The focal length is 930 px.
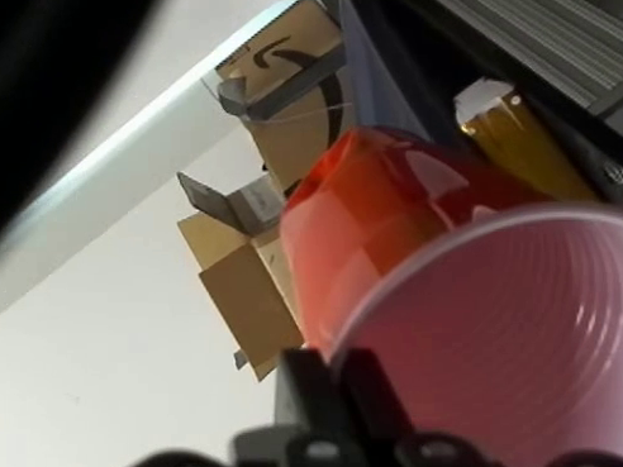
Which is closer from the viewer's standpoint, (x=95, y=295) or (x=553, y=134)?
(x=553, y=134)

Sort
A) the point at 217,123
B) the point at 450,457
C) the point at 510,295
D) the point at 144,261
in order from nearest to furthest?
the point at 450,457
the point at 510,295
the point at 217,123
the point at 144,261

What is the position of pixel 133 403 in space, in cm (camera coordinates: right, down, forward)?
(-35.3, 33.9, 181.0)

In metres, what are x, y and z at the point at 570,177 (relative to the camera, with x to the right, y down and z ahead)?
(0.149, -0.031, 0.587)

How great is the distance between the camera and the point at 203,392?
1.83 metres

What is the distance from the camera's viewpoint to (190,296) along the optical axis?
5.634 ft

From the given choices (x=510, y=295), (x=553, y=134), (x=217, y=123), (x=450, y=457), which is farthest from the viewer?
(x=217, y=123)

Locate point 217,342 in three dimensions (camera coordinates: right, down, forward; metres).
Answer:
(-0.182, 0.210, 1.779)

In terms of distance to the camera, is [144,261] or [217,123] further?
[144,261]

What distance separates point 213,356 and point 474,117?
126.6 centimetres

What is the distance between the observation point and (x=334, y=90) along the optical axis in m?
1.21

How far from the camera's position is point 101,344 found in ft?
5.67

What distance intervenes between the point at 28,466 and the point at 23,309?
1.279 feet

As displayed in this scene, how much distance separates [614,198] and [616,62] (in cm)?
7.6

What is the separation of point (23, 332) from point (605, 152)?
134.9 centimetres

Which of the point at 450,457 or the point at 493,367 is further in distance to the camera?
the point at 493,367

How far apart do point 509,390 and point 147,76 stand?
4.315ft

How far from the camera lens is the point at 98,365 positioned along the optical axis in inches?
68.88

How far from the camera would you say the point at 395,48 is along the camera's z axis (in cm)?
70.4

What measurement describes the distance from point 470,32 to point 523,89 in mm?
89

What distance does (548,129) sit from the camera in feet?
1.94

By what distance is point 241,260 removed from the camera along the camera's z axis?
1.21m

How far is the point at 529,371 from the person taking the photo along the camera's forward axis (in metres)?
0.20
